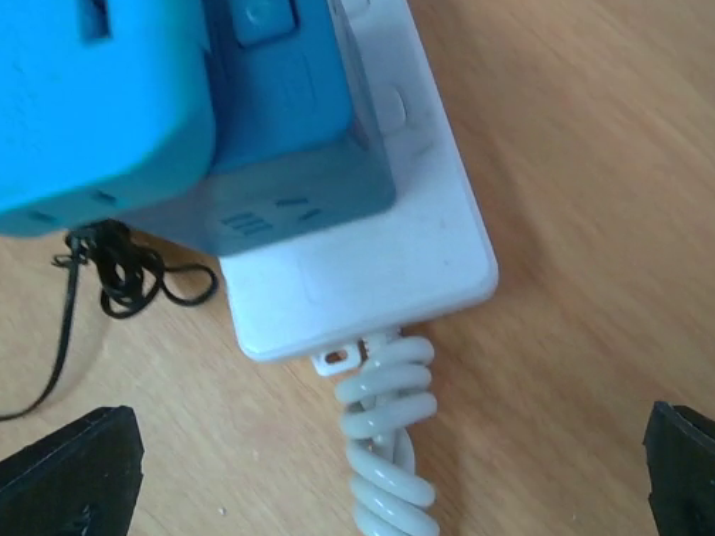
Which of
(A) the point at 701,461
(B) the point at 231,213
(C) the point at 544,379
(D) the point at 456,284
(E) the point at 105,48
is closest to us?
(A) the point at 701,461

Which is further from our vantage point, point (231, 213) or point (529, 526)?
point (529, 526)

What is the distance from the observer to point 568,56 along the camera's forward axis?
7.29 inches

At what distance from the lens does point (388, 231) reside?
159mm

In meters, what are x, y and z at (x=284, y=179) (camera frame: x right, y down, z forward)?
(-0.015, -0.019, 0.118)

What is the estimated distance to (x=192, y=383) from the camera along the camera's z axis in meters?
0.198

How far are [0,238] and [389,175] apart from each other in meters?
0.164

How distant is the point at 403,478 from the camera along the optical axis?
15.8cm

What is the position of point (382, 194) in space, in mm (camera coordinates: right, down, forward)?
(7, -19, 148)

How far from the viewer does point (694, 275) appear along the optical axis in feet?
0.553

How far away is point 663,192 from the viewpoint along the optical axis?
17.4cm

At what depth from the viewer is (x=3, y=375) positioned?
213 millimetres

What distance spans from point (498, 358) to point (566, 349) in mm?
21

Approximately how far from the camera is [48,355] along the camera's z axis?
0.690 feet

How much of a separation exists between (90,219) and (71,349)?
122 millimetres

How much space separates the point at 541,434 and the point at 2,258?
0.206m

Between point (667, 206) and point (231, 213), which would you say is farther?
point (667, 206)

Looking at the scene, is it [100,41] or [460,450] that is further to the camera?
[460,450]

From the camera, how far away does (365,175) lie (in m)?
0.129

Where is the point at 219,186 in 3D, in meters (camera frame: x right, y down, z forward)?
(-0.028, -0.017, 0.114)

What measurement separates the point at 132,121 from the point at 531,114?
136 mm

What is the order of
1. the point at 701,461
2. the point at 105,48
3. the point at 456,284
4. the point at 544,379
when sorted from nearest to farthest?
the point at 701,461, the point at 105,48, the point at 456,284, the point at 544,379

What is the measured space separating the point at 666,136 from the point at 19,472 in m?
0.189
